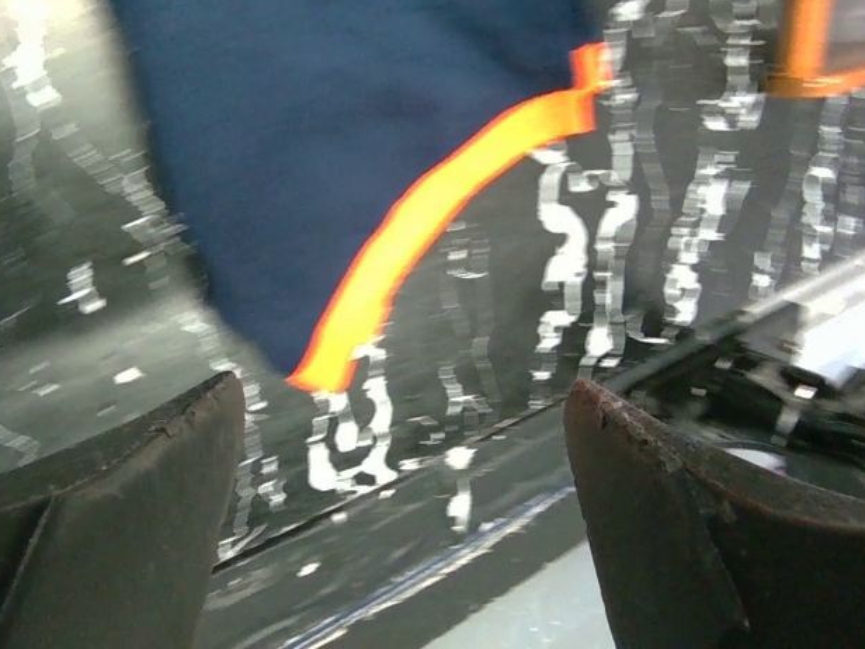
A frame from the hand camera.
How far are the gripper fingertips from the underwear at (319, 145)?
10.7 centimeters
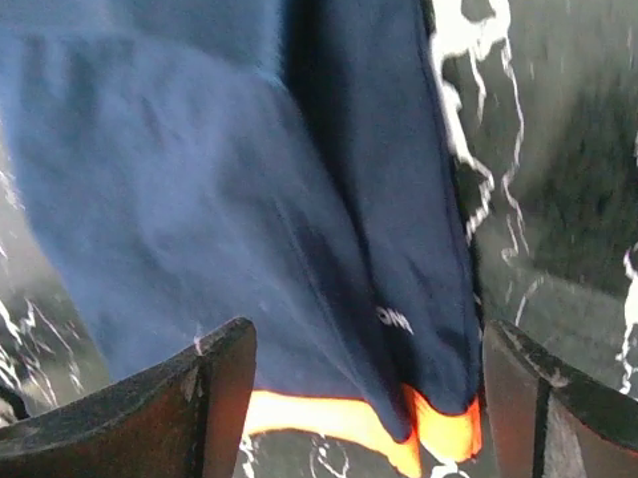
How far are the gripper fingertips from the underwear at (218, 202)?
7.3 centimeters
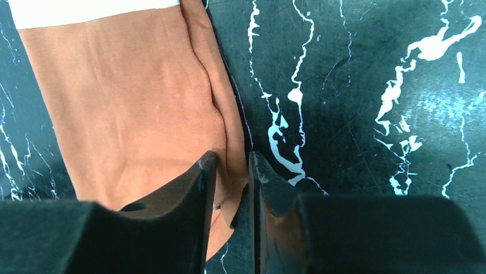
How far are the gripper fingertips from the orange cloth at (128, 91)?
7.7 centimeters
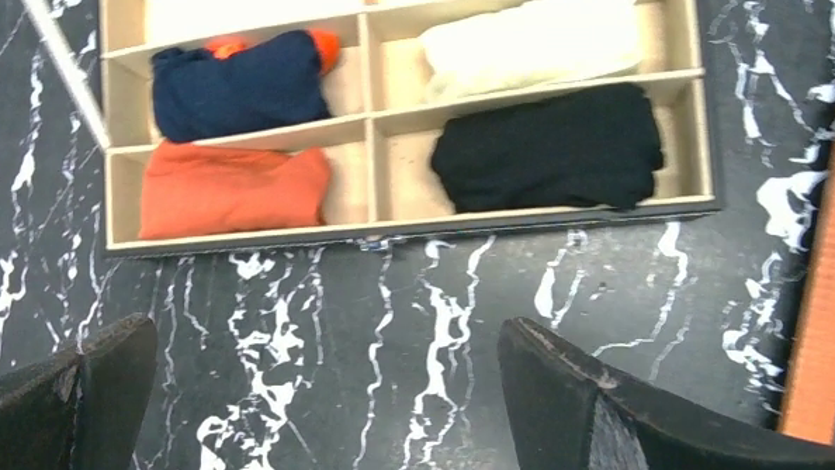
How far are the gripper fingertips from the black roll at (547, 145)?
18.9 centimeters
